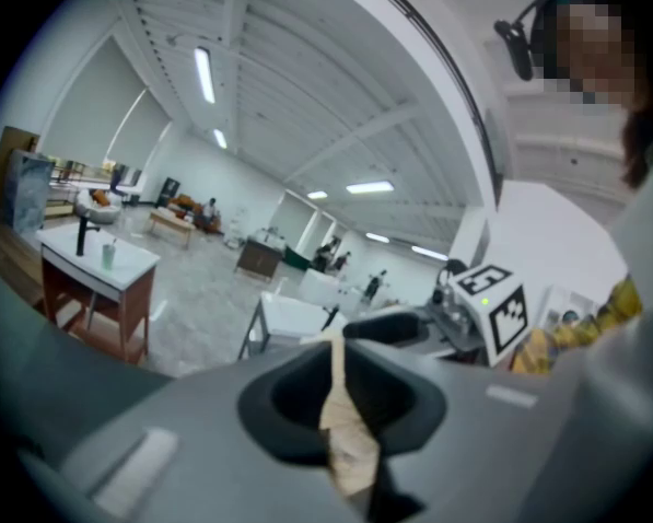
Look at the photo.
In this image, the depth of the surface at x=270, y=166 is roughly 4.5 m.
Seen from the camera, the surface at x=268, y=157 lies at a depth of 3.9 m.
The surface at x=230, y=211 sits 4.4 m from the camera.
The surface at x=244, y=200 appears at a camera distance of 4.5 m.
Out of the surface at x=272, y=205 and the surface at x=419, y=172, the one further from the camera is the surface at x=272, y=205.
